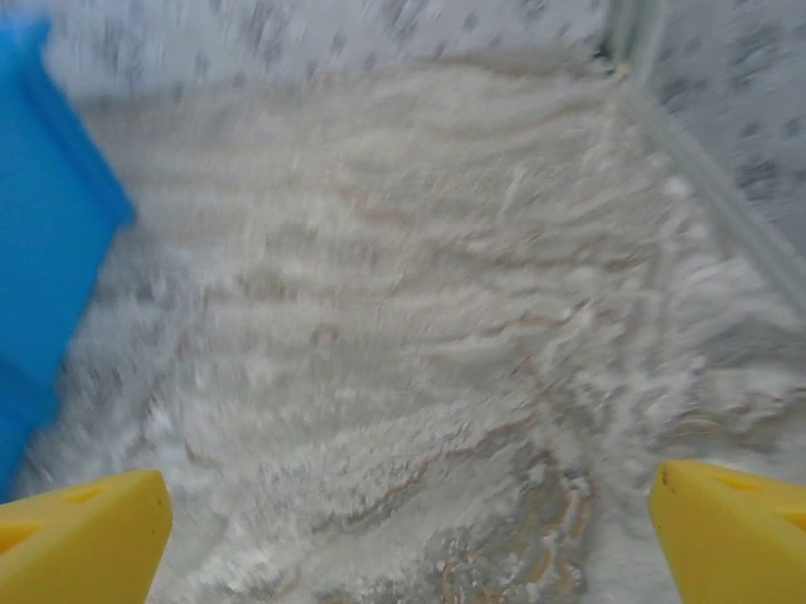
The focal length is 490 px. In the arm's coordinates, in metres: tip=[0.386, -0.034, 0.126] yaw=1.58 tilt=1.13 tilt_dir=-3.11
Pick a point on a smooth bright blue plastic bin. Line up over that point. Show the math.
Smooth bright blue plastic bin: at (66, 204)
Spot straight below the gripper: (428, 592)
Error right in the picture ≈ -0.184 m
Error up in the picture ≈ 0.178 m
Picture right, in the arm's axes = (cos(yaw), sin(yaw)) = (cos(1.58), sin(1.58)) = (-0.009, 1.000)
Picture up, in the arm's axes = (-sin(yaw), cos(yaw)) = (-1.000, -0.009)
Move = error right × picture right + error up × picture up = -0.184 × (-0.009, 1.000) + 0.178 × (-1.000, -0.009) = (-0.176, -0.186) m
Goal = tip + move = (0.386, -0.034) + (-0.176, -0.186) = (0.210, -0.220) m
Distance to move = √((-0.176)² + (-0.186)²) = 0.256 m
Lined up to begin with (within 0.02 m)? 0.256 ≥ 0.02, so no
